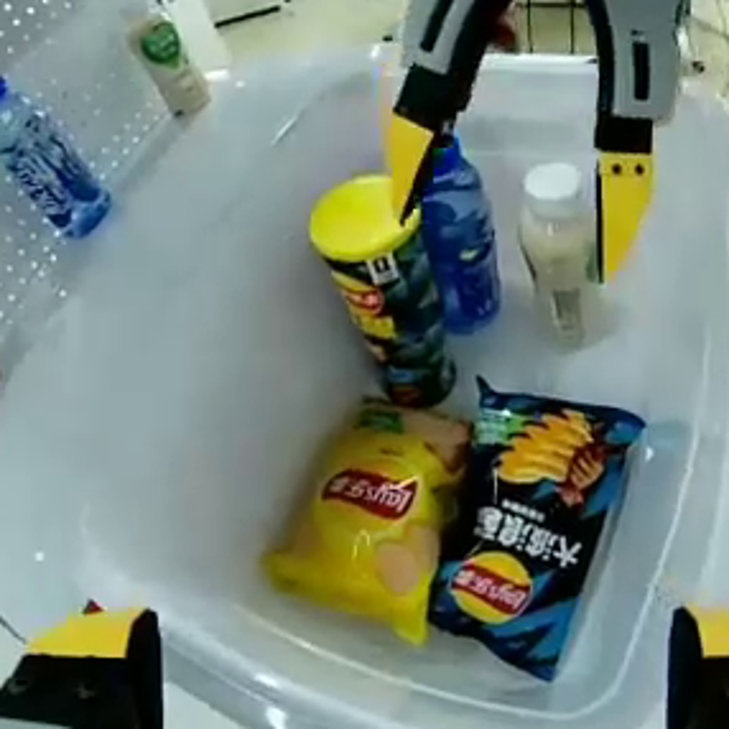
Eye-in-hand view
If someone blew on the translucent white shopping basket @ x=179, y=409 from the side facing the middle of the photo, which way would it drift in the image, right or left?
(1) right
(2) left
2
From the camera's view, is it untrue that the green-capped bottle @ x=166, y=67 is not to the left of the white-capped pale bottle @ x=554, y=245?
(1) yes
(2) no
1
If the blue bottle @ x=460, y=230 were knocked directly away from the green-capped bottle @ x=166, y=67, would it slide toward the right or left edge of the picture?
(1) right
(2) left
1
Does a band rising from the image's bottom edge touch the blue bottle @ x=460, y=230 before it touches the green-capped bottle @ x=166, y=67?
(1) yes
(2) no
1
